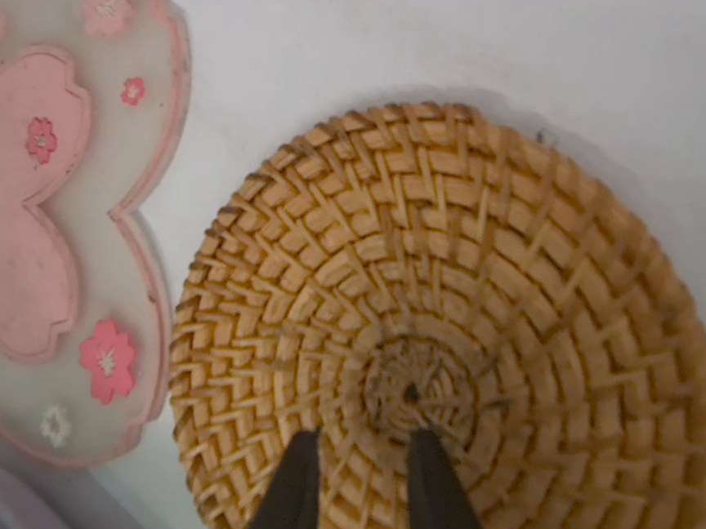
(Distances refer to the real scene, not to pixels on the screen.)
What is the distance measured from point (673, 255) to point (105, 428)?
0.431ft

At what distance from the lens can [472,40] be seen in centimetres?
10.2

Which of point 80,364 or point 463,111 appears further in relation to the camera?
point 80,364

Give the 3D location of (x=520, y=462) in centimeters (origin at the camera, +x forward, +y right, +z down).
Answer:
(10.7, 3.1, 3.3)

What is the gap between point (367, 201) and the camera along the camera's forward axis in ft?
0.356

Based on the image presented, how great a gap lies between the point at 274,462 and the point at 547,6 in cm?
10.1

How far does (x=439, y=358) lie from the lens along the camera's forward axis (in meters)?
0.110

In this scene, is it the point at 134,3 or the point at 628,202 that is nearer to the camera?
the point at 628,202

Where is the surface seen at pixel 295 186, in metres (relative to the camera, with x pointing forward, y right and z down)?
(0.114, -0.012, -0.016)

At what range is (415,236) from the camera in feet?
0.351

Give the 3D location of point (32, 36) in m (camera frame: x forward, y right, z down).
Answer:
(0.137, -0.084, -0.056)

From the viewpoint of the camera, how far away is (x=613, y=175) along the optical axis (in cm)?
9.8

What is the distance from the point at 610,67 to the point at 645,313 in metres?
0.041

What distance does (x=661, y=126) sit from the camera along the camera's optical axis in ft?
0.308

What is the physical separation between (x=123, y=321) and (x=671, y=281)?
0.119 meters

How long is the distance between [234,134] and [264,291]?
33 mm

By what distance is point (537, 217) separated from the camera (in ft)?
0.324

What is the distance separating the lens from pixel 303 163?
0.370 feet

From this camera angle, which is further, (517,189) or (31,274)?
(31,274)

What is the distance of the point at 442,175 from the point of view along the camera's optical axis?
10.4 cm

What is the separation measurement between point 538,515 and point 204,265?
0.080 meters
